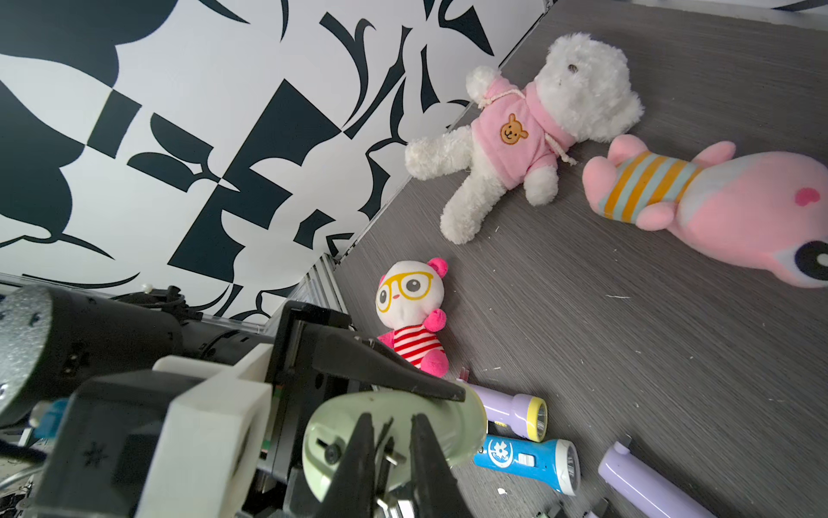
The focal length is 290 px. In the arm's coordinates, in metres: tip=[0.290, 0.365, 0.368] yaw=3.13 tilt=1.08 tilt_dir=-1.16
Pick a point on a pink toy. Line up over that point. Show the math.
Pink toy: pixel (636, 182)
Spot straight below the gripper: (580, 421)
Gap right in the picture ≈ 0.119 m
Gap up in the picture ≈ 0.217 m
Picture right, in the arm's axes = (cos(yaw), sin(yaw)) = (cos(3.13), sin(3.13)) = (-1.000, 0.012)
Picture up, in the arm's axes = (-sin(yaw), cos(yaw)) = (-0.012, -1.000)
Move = gap right * picture right + gap up * picture up = 0.119 * (-1.000, 0.012) + 0.217 * (-0.012, -1.000) = (-0.122, -0.216) m
New position = tip + move = (0.290, 0.365) + (-0.122, -0.216) = (0.168, 0.149) m
Length of the move = sqrt((-0.122)^2 + (-0.216)^2) = 0.248 m
Already lined up (within 0.02 m)? 0.248 >= 0.02, so no
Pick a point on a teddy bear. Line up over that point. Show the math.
Teddy bear: pixel (579, 103)
Spot straight below the gripper: (580, 421)
Gap right in the picture ≈ 0.096 m
Gap up in the picture ≈ 0.337 m
Picture right, in the arm's axes = (cos(yaw), sin(yaw)) = (cos(3.13), sin(3.13)) = (-1.000, 0.012)
Picture up, in the arm's axes = (-sin(yaw), cos(yaw)) = (-0.012, -1.000)
Move = gap right * picture right + gap up * picture up = 0.096 * (-1.000, 0.012) + 0.337 * (-0.012, -1.000) = (-0.100, -0.336) m
New position = tip + move = (0.290, 0.365) + (-0.100, -0.336) = (0.190, 0.029) m
Length of the move = sqrt((-0.100)^2 + (-0.336)^2) = 0.351 m
Already lined up (within 0.02 m)? 0.351 >= 0.02, so no
